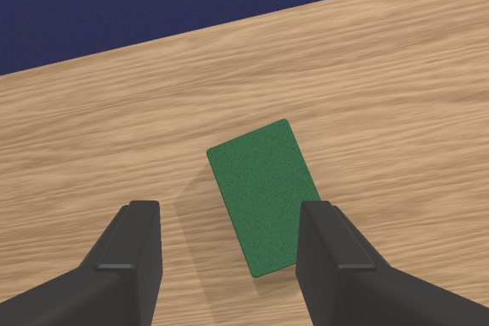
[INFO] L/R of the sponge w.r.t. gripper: Right
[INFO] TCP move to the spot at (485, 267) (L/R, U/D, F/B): 21.2 cm right, 11.8 cm down, 17.1 cm forward
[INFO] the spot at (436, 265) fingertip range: 27.7 cm
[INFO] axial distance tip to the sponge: 19.3 cm
